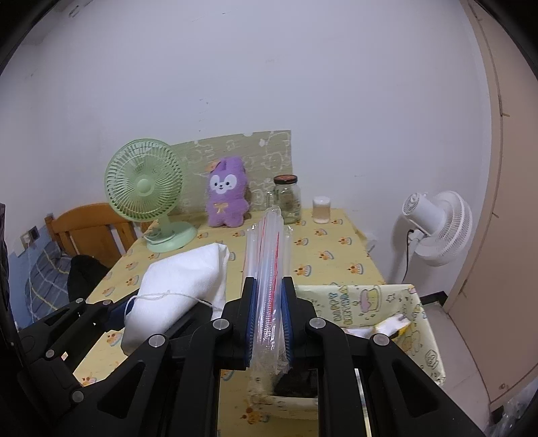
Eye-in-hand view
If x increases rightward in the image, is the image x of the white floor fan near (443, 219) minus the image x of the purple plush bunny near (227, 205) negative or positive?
Positive.
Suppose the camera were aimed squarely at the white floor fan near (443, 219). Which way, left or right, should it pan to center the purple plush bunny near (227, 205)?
Left.
